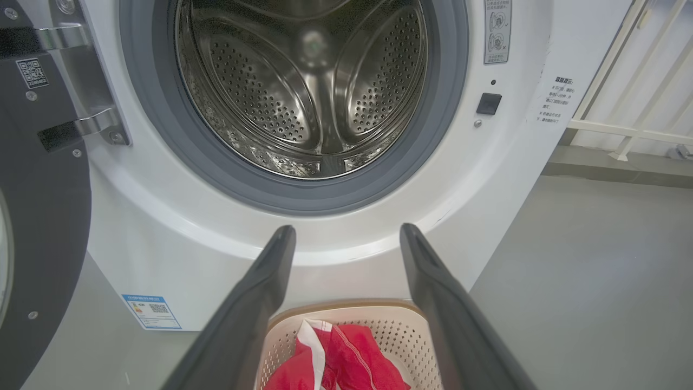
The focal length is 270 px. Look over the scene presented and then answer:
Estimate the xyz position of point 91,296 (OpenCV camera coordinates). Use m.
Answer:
(-0.589, 0.195, 0.571)

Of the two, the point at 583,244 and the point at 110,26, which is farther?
the point at 583,244

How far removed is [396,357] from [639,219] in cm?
132.8

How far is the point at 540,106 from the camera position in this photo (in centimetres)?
28.5

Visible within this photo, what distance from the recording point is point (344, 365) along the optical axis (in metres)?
0.436

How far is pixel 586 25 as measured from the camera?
0.784 feet

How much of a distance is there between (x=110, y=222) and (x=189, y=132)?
16.9 centimetres

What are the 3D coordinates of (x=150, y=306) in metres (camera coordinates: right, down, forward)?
(-0.353, 0.171, 0.455)

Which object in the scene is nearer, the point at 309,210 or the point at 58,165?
the point at 58,165

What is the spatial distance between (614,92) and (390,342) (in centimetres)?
169.1

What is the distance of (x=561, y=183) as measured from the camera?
1291mm

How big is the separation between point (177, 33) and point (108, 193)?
207 mm

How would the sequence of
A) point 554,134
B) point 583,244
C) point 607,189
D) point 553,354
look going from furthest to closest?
point 607,189, point 583,244, point 553,354, point 554,134

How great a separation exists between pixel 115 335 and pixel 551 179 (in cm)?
176.3

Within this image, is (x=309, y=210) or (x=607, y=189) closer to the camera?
(x=309, y=210)

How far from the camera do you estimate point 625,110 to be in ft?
4.258

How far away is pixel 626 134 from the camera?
4.444 ft

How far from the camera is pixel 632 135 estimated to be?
135.2cm

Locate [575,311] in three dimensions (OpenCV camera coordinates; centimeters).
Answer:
(60.3, 27.0, 68.2)

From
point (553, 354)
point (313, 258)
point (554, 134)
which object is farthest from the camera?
point (553, 354)

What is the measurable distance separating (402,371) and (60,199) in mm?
554

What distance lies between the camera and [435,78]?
0.285 meters

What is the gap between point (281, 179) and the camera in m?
0.401
